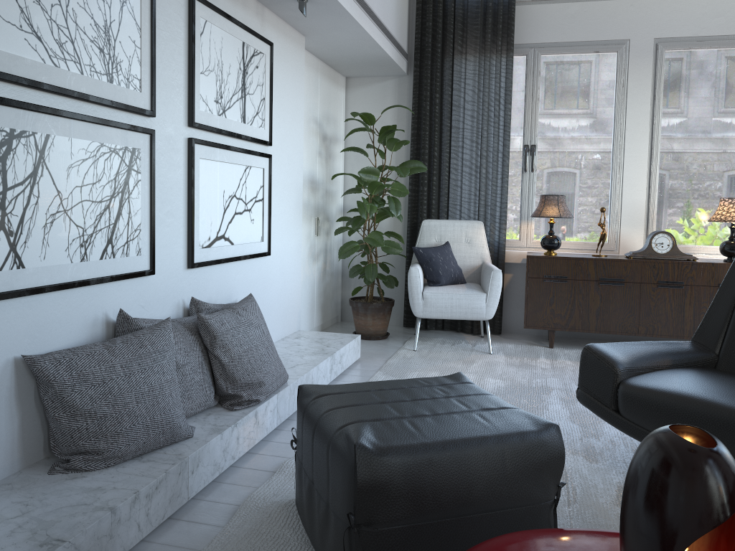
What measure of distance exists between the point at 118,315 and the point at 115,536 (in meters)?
0.74

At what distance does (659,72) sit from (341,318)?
2881mm

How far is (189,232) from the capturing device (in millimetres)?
2547

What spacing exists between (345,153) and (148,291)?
2832mm

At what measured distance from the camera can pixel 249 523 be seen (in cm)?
178

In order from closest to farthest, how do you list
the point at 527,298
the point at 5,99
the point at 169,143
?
the point at 5,99
the point at 169,143
the point at 527,298

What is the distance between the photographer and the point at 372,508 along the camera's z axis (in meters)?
1.40

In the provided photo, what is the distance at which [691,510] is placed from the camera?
0.77 meters

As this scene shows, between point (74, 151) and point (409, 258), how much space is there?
3.09 metres

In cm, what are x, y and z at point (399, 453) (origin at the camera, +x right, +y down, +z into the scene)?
(7, 46, 143)

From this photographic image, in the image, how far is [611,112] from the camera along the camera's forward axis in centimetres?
443

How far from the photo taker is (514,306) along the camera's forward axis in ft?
15.3

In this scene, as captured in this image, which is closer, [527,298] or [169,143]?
[169,143]

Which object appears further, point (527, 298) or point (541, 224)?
point (541, 224)

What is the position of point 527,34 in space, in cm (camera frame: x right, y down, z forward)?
(114, -154, 452)

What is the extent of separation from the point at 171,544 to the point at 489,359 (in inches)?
98.0

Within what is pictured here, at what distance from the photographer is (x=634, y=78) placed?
4.36m

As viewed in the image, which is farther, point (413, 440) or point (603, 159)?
point (603, 159)

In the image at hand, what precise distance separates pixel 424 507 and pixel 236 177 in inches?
74.2

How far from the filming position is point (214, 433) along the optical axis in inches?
81.3

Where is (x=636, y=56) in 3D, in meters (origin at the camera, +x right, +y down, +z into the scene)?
(1.84, -1.33, 4.35)

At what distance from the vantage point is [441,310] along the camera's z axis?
3.97 metres

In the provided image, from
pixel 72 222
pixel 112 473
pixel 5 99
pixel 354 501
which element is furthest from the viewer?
pixel 72 222
